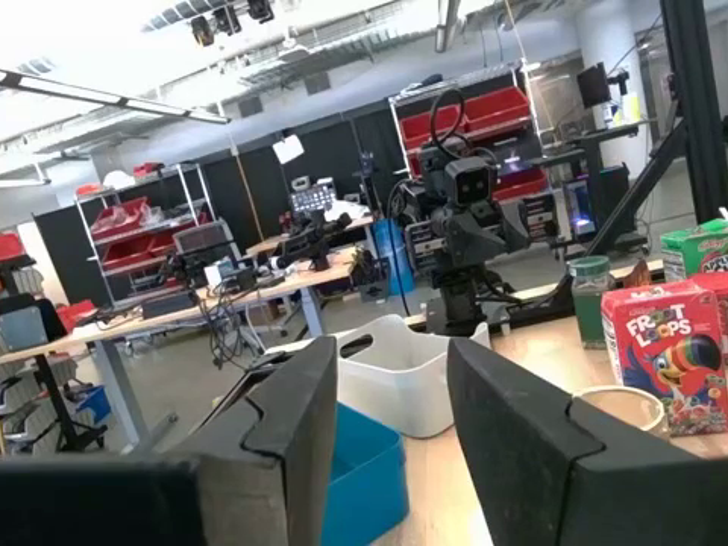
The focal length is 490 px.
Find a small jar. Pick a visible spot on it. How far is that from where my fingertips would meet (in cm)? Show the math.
Where the fingertips would meet: at (395, 363), depth: about 11.0 cm
Small jar: at (593, 281), depth: about 57.9 cm
Forward = object depth - fingertip depth = 57.9 - 11.0 = 46.9 cm
Right of the fingertips: about 27.9 cm
Down from the fingertips: about -1.5 cm
Straight-line distance = sqrt(forward^2 + right^2 + down^2) = sqrt(46.9^2 + 27.9^2 + (-1.5)^2) = 54.6 cm
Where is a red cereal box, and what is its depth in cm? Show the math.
Pixel: (660, 319)
Edge pixels: (656, 286), (675, 435)
Apparent size = sqrt((675 - 656)^2 + (435 - 286)^2) = 150 px
Real size: about 12.6 cm
Distance = focal length * real size / apparent size = 490 * 12.6 / 150 = 41.2 cm
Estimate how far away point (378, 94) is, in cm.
472.8
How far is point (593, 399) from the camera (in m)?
0.29
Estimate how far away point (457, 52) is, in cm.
461.2
